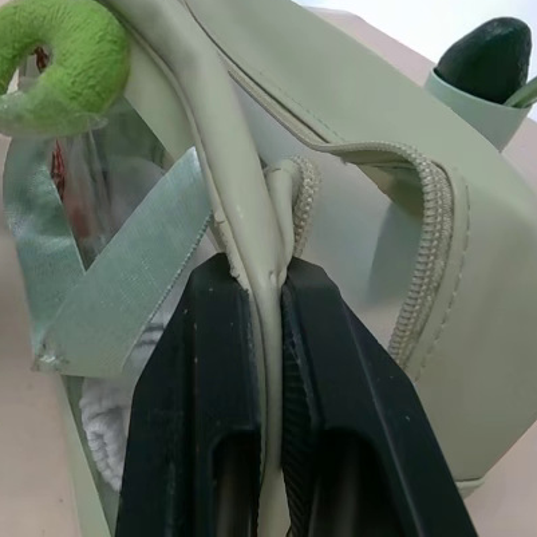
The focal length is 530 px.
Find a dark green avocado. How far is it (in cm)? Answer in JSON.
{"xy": [488, 64], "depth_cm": 34.0}
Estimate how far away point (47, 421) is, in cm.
20.6
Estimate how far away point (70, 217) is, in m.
0.192
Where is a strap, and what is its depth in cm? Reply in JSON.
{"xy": [91, 315], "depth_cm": 12.0}
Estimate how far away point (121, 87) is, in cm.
15.1
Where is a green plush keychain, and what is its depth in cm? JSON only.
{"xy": [67, 102], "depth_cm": 15.2}
